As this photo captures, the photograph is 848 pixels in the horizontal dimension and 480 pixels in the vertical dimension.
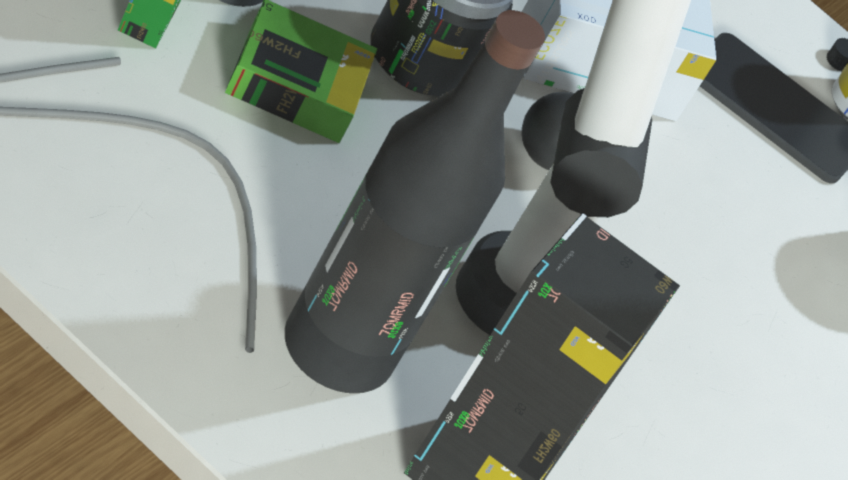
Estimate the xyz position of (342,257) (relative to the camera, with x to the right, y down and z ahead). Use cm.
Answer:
(-5.0, 1.1, 168.0)

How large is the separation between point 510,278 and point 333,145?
0.168 m

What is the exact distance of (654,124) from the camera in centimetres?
202.1

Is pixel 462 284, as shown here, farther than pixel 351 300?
Yes

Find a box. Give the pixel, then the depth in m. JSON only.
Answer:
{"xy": [301, 71], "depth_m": 1.875}

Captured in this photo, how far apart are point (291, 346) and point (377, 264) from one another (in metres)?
0.115

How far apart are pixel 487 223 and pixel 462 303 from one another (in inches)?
3.44

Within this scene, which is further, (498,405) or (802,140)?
(802,140)

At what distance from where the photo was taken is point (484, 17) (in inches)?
74.59

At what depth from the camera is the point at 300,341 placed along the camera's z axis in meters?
1.736

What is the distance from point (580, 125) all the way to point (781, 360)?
29.5cm

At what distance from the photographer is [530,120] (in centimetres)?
192.0

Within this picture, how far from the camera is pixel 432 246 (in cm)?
164.2

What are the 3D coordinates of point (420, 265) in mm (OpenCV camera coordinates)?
(-2, 15, 1654)

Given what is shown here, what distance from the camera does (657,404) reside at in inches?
72.48

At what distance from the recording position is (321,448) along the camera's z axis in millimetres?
1710

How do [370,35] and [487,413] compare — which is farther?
[370,35]

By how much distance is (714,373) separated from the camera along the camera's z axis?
6.167 ft
